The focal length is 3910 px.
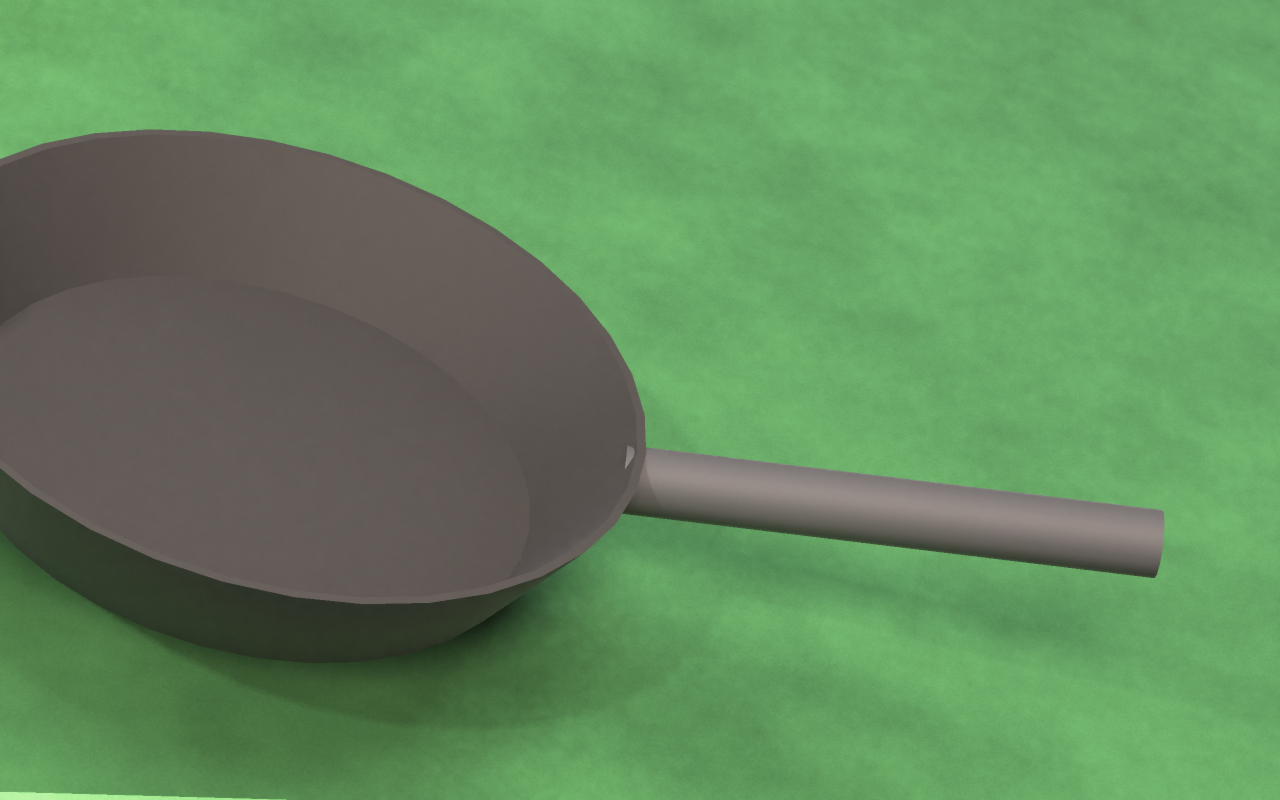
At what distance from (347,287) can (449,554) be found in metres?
0.130

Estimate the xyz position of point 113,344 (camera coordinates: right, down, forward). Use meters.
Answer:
(-0.172, -0.018, 1.273)

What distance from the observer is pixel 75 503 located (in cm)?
120.3

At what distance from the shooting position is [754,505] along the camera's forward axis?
48.67 inches

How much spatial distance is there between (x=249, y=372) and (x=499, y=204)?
16.6cm

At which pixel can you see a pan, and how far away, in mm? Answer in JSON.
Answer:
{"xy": [363, 411], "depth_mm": 1284}

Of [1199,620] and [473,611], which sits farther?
[1199,620]

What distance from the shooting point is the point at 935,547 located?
1242 mm

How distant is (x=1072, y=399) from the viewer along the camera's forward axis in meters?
1.425

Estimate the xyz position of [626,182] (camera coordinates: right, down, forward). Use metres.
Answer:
(-0.005, -0.081, 1.454)

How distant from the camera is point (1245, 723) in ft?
4.255

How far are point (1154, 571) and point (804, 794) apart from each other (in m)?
0.137

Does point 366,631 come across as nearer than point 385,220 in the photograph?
Yes

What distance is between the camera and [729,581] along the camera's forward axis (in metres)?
1.276

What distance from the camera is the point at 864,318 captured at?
4.683 feet

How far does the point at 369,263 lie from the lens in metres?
1.325

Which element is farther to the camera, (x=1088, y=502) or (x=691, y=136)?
(x=691, y=136)

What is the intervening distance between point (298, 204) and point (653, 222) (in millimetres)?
166
